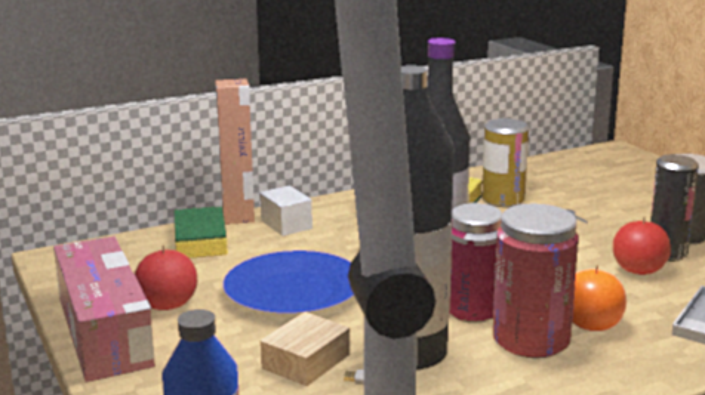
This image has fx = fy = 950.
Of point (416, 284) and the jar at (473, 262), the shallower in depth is point (416, 284).
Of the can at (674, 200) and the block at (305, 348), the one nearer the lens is the block.
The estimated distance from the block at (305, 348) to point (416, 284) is 0.25 meters.
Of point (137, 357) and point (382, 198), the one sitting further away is point (137, 357).
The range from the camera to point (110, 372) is 0.99 meters.
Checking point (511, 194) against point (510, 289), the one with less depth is point (510, 289).
